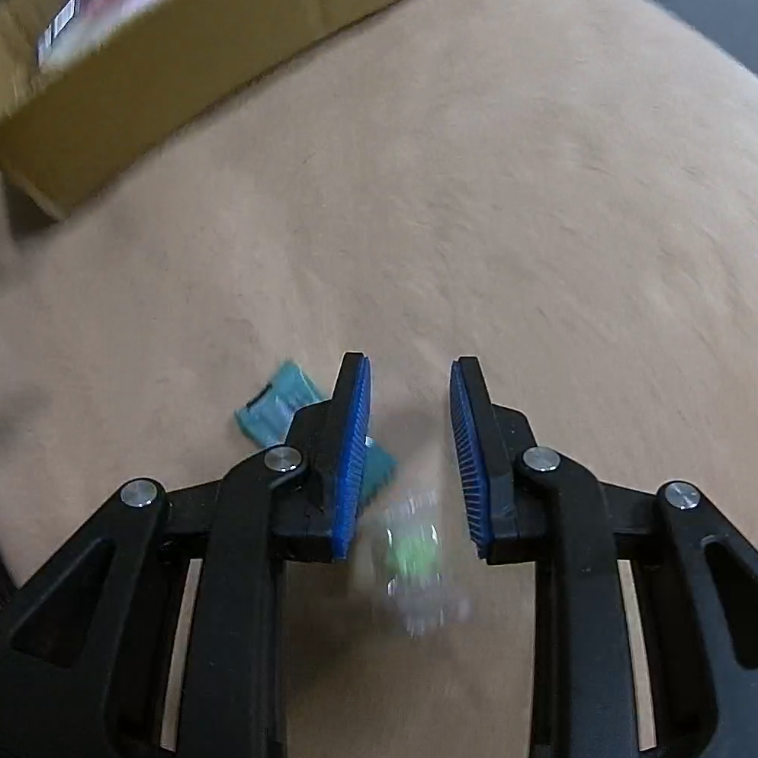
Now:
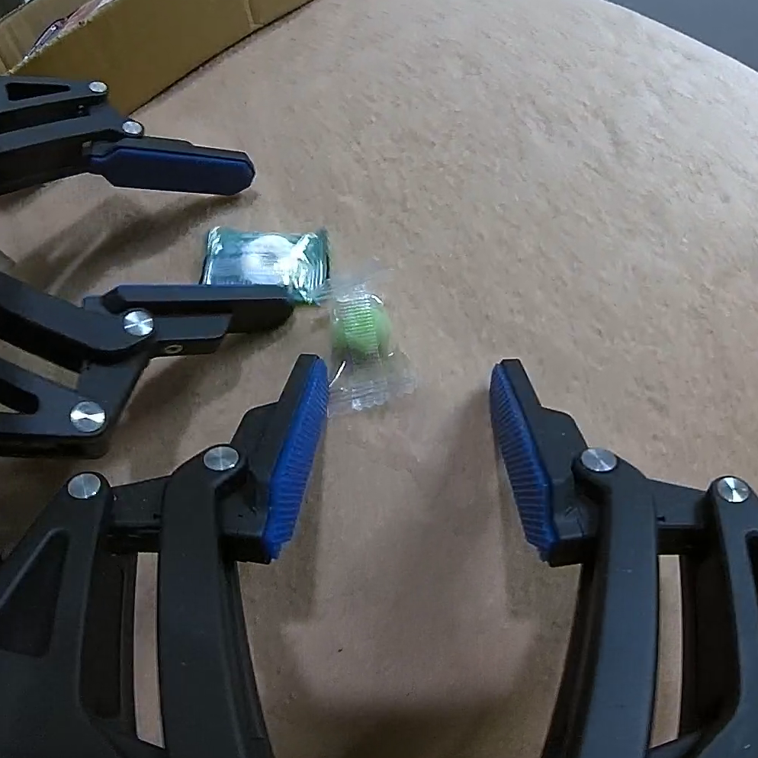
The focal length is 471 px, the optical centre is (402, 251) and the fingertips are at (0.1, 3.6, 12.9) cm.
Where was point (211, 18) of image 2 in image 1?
[271, 26]
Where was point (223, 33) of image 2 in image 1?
[283, 44]
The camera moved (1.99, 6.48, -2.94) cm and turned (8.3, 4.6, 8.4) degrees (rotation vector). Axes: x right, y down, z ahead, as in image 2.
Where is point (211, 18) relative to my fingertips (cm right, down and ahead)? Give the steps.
Match in image 1: (271, 26)
Lens distortion: too large to triangulate
Estimated depth ≈ 21.2 cm
Right of the camera ≈ -10.1 cm
Down from the camera ≈ -12.3 cm
From the fingertips = (right, down, depth) − fingertips = (-10.1, -12.3, 21.2) − (0.1, 3.6, 12.9) = (-10.2, -15.9, 8.3) cm
If I closed now, would that point be between the fingertips? no
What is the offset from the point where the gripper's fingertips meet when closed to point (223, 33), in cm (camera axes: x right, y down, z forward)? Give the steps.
Match in image 1: (283, 44)
Lens distortion: too large to triangulate
Estimated depth ≈ 22.3 cm
Right of the camera ≈ -9.8 cm
Down from the camera ≈ -11.9 cm
From the fingertips = (right, down, depth) − fingertips = (-9.8, -11.9, 22.3) − (0.1, 3.6, 12.9) = (-9.9, -15.5, 9.4) cm
If I closed now, would that point be between the fingertips? no
